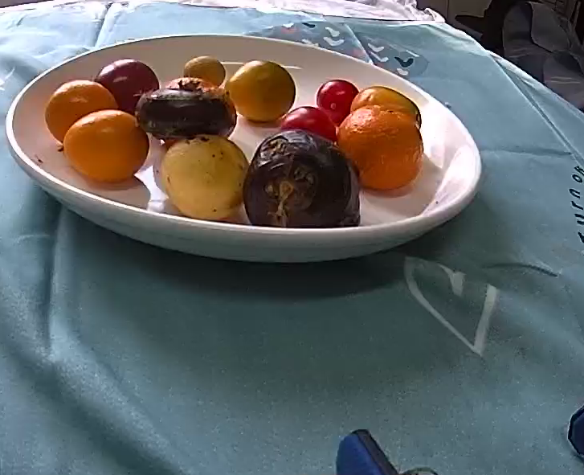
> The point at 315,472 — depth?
0.136 meters
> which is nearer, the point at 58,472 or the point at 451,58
The point at 58,472
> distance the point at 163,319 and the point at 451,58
0.424 meters
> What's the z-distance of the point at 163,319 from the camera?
0.171 meters
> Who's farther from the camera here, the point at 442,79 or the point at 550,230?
The point at 442,79
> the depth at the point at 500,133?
0.348 meters
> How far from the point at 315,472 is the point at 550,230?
0.212 meters
